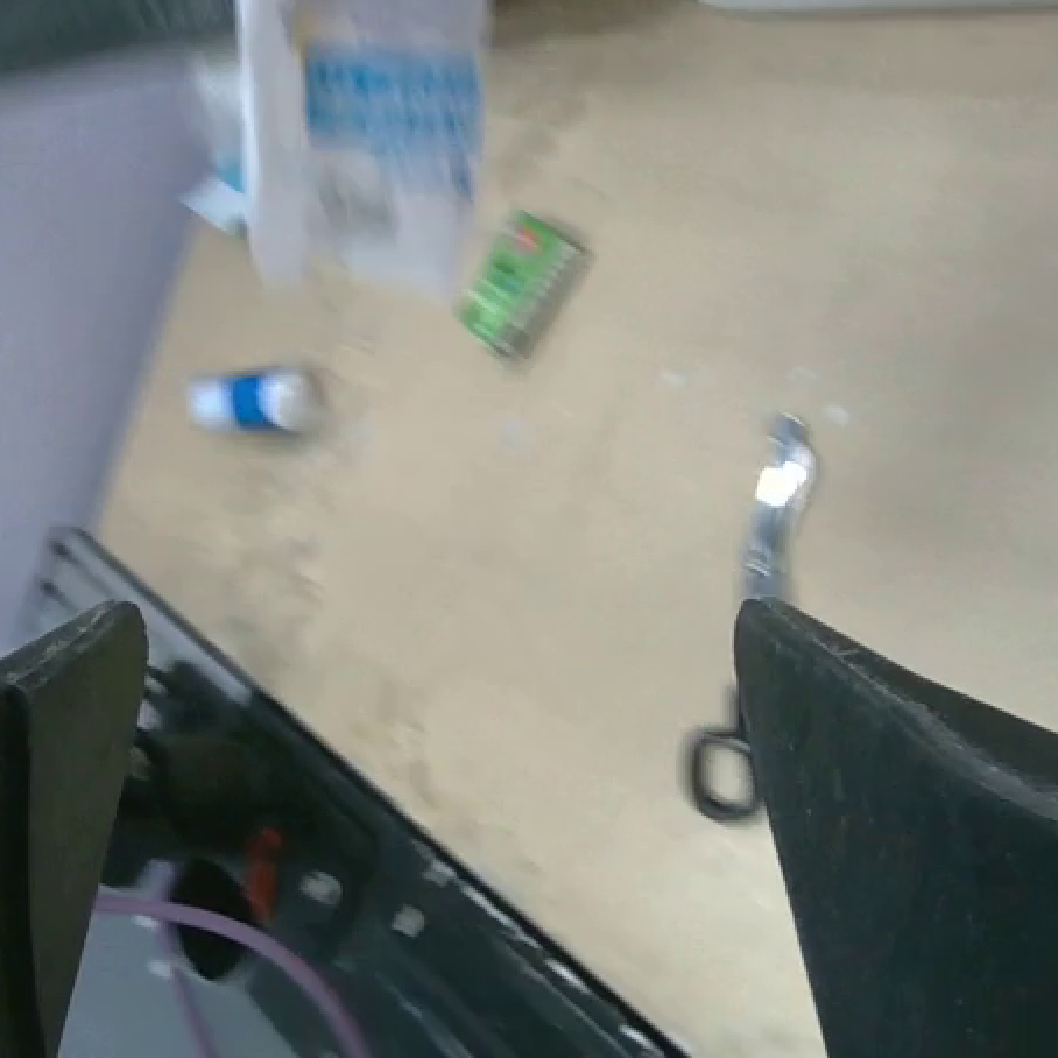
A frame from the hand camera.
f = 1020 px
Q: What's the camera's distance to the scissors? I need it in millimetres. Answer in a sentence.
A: The range from the camera to the scissors is 369 millimetres.
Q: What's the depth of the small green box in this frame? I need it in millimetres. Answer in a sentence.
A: The range from the camera to the small green box is 445 millimetres.
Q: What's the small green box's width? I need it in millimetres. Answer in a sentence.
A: The breadth of the small green box is about 39 millimetres.
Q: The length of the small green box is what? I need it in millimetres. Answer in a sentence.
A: In real life, the small green box is about 59 millimetres long.
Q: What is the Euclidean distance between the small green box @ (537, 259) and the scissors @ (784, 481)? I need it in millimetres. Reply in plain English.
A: Straight-line distance, the small green box @ (537, 259) to the scissors @ (784, 481): 151 millimetres.
